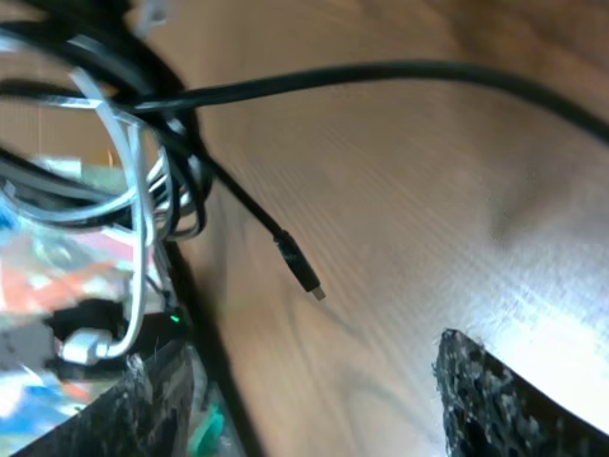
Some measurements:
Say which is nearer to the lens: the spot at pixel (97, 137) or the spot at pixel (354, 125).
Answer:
spot at pixel (354, 125)
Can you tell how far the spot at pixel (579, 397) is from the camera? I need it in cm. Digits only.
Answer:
16.4
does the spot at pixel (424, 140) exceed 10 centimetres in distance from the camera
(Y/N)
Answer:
Y.
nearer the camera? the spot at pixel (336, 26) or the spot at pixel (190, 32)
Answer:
spot at pixel (336, 26)
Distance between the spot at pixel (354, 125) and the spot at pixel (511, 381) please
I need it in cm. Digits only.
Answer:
22.9
